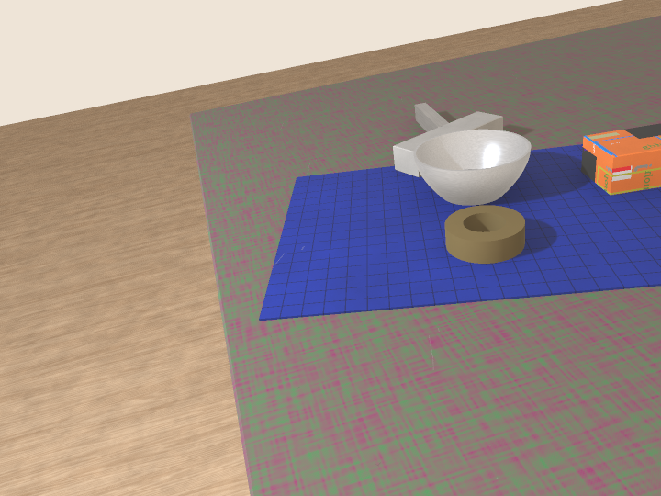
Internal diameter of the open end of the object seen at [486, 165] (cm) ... 9.8
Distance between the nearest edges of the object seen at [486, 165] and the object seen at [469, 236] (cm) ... 2.3
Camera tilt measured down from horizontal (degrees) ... 29
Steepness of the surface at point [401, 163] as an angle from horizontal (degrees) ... 90
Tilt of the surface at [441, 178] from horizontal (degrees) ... 74
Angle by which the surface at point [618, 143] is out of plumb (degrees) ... 90
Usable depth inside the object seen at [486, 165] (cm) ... 3.4
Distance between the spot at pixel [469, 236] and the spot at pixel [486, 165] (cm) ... 15.4
